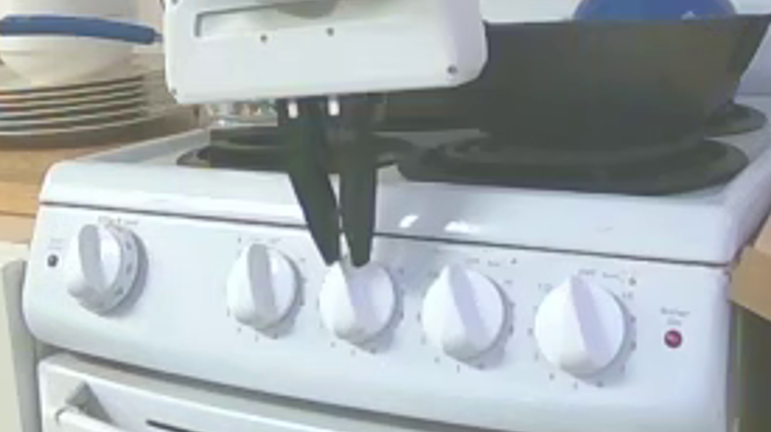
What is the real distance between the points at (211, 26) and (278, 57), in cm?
5.1
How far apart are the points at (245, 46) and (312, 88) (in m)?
0.050
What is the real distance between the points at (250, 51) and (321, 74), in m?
0.048
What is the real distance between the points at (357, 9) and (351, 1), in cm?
0.6
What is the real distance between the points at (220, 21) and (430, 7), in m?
0.141
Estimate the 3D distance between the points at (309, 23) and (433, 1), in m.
0.081
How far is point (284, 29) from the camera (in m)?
0.623
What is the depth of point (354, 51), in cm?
60.2
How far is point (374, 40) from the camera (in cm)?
59.5
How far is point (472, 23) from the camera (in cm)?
58.6
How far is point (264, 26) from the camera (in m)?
0.632
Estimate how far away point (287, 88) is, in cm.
62.8
